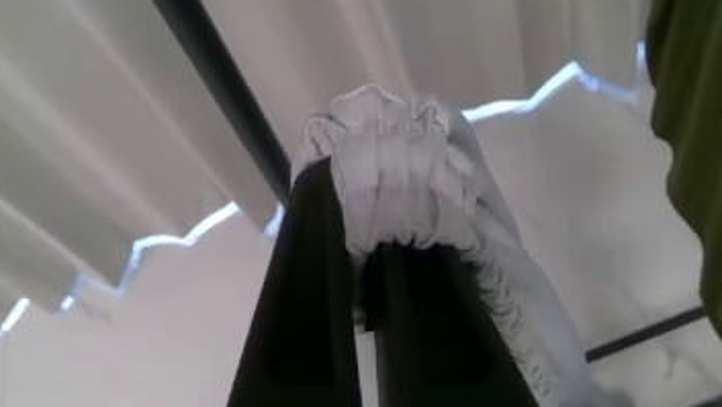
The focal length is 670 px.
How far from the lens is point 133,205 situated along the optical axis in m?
1.41

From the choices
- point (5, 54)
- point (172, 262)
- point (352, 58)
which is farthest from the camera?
point (172, 262)

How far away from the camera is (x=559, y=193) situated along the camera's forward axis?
1.37 meters

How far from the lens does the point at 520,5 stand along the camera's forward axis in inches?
50.13

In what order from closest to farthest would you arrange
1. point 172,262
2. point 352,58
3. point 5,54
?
1. point 5,54
2. point 352,58
3. point 172,262

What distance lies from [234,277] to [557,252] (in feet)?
2.21

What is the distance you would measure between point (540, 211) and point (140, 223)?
0.86 metres

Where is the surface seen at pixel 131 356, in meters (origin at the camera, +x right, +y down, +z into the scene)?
(-0.503, 0.337, 1.406)

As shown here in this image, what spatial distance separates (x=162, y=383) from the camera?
135.4 centimetres

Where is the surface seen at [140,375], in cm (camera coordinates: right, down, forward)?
(-47.4, 36.9, 137.8)

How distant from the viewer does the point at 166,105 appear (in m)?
1.18

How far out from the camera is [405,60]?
126.7 centimetres

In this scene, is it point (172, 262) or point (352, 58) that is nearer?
point (352, 58)

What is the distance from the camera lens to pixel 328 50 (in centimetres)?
122.5

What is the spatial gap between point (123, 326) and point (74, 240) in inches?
8.96

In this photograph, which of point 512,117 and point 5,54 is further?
point 512,117

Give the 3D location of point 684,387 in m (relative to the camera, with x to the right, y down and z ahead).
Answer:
(0.518, 0.298, 1.125)

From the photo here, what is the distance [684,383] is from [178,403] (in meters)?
0.92

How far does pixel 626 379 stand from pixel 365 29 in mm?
747

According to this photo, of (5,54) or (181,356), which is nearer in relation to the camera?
(5,54)

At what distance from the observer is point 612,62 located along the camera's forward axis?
4.643 feet

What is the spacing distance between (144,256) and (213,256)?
0.18m

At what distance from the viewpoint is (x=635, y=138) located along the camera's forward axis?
1.39 metres
